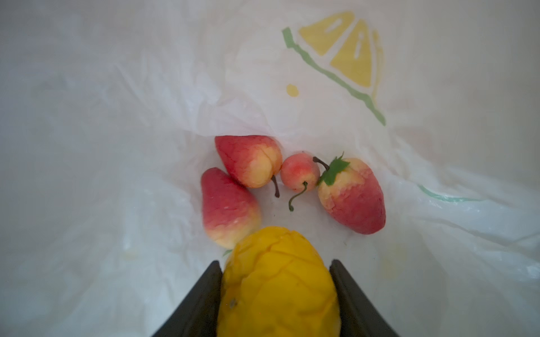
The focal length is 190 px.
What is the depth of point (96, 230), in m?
0.19
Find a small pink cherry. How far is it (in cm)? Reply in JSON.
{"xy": [299, 172], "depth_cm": 17.9}
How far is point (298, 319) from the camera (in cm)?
6.3
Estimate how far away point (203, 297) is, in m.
0.07
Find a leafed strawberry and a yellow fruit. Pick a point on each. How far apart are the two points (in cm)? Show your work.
Leafed strawberry: pixel (353, 198), depth ≈ 16.6 cm
Yellow fruit: pixel (278, 291), depth ≈ 6.6 cm
Gap across the image ≈ 6.9 cm
Depth gap = 16.6 - 6.6 = 10.0 cm
Straight-line distance = sqrt(gap across the image^2 + depth gap^2) = sqrt(6.9^2 + 10.0^2) = 12.1 cm
